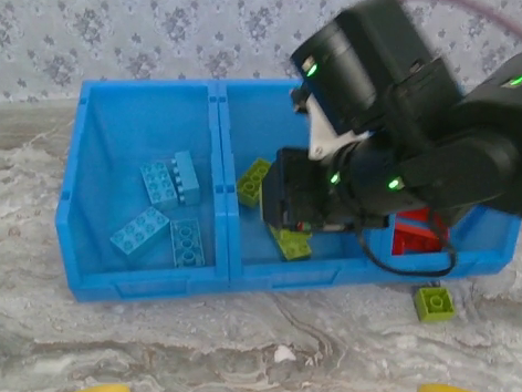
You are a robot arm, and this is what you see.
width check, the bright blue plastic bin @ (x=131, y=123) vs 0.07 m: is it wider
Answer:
yes
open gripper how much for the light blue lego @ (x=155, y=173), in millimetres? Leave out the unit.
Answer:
32
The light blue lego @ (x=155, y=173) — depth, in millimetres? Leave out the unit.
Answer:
536
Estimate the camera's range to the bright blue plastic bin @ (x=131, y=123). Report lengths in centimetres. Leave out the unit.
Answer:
52.3
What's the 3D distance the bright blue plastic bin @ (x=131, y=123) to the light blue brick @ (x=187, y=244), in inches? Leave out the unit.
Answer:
6.6
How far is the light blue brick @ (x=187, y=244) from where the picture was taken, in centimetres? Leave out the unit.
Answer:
48.7
